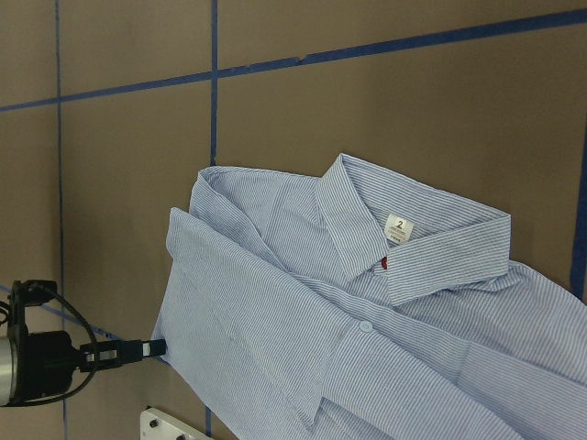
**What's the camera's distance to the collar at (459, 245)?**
Approx. 14.2 inches.

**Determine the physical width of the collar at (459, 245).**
Approx. 4.0 inches.

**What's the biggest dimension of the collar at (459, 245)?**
Approx. 6.6 inches.

